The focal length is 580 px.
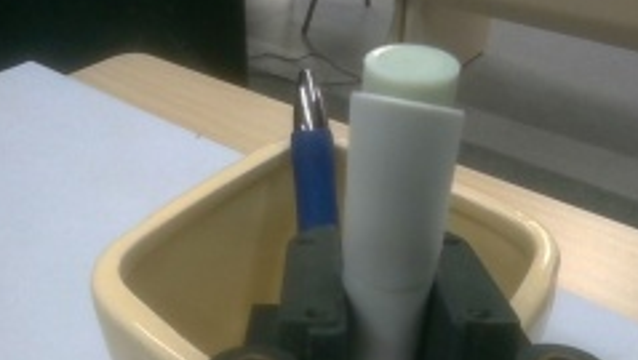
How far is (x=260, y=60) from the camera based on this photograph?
2.09 meters

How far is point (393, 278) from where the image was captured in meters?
0.08

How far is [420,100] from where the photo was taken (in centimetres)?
7.2

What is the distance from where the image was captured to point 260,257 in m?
0.17

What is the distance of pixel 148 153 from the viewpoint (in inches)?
14.51

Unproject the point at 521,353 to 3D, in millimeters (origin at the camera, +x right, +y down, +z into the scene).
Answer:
(25, 22, 70)

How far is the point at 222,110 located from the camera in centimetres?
45.4

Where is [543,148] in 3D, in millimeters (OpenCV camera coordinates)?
(620, -86, 1616)

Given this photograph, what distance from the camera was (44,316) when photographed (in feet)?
0.84

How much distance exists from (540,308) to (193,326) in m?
0.09

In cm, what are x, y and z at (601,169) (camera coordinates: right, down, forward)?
(74.7, -2.6, 153.4)

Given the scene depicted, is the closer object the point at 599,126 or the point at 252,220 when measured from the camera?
the point at 252,220

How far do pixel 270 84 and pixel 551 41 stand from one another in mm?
1080

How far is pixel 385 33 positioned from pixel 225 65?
103.0cm

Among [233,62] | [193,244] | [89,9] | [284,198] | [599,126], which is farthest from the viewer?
[599,126]

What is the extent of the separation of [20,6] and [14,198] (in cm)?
87.9

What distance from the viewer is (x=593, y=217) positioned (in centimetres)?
34.6

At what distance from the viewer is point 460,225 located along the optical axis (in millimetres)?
145

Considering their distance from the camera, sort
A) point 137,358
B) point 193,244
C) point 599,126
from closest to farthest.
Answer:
point 137,358 < point 193,244 < point 599,126

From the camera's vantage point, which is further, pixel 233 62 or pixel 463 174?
pixel 233 62

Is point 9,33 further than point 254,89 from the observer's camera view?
No

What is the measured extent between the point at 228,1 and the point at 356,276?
4.271 feet

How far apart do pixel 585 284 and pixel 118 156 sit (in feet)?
0.92
